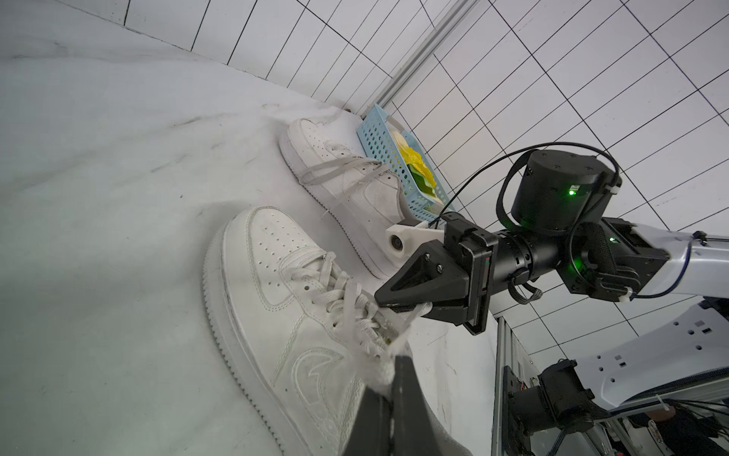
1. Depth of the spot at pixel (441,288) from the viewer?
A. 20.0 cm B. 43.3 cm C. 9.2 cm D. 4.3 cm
A. 20.0 cm
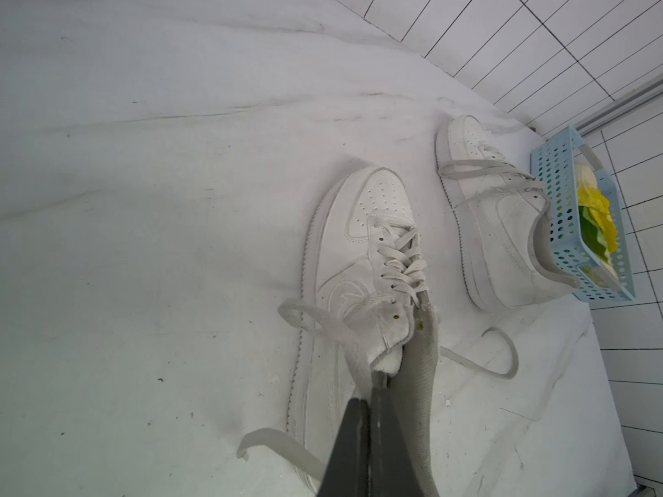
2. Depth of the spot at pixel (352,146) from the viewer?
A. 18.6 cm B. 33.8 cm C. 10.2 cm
B. 33.8 cm
